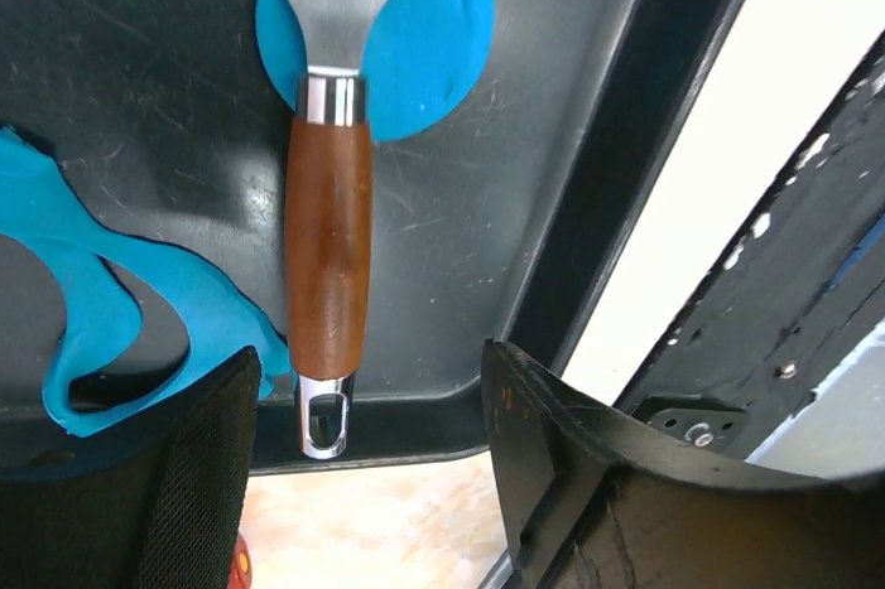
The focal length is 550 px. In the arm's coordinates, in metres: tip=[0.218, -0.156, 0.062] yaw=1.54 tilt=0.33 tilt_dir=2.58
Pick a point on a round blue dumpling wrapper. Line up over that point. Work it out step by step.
Round blue dumpling wrapper: pixel (431, 34)
Going straight down, the gripper lands at: (367, 313)
Gap right in the picture ≈ 0.023 m
Gap up in the picture ≈ 0.074 m
Picture right, in the arm's axes = (cos(yaw), sin(yaw)) = (cos(1.54), sin(1.54)) = (0.031, 1.000)
Picture up, in the arm's axes = (-sin(yaw), cos(yaw)) = (-1.000, 0.031)
Move = gap right × picture right + gap up × picture up = 0.023 × (0.031, 1.000) + 0.074 × (-1.000, 0.031) = (-0.073, 0.025) m
New position = tip + move = (0.218, -0.156) + (-0.073, 0.025) = (0.145, -0.131) m
Distance to move = √((-0.073)² + 0.025²) = 0.077 m
Already lined up (within 0.02 m)? 0.077 ≥ 0.02, so no
